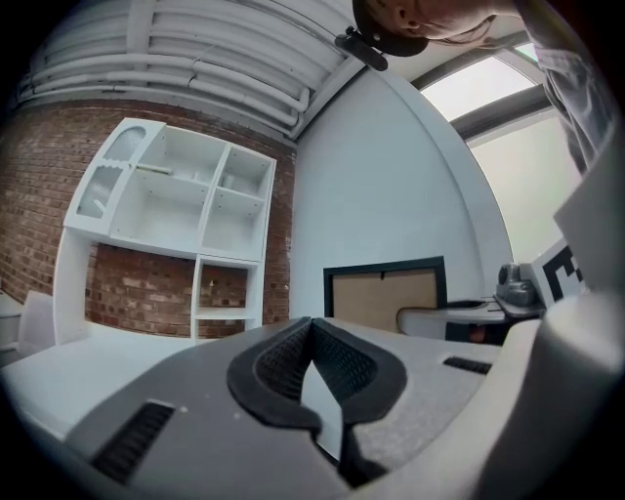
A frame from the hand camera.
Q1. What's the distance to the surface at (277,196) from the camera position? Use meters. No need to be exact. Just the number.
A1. 1.18

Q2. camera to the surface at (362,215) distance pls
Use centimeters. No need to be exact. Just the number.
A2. 67

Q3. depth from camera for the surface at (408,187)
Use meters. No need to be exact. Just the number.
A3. 0.50

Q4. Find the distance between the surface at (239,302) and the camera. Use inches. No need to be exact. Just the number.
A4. 33

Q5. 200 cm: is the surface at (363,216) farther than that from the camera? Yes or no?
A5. No

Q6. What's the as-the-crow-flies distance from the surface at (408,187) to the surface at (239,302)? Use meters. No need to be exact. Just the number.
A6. 1.08

